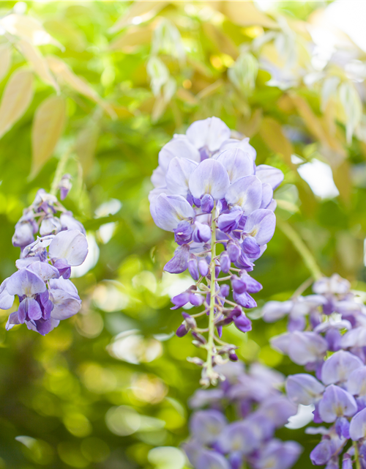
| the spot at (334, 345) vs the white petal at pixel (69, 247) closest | The white petal at pixel (69, 247). |
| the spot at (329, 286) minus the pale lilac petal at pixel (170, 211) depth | 83 millimeters. |
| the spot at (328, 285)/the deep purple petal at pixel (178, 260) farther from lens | The spot at (328, 285). |
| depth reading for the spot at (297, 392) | 355 millimeters. |
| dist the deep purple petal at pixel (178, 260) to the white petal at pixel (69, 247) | 52 millimeters. |
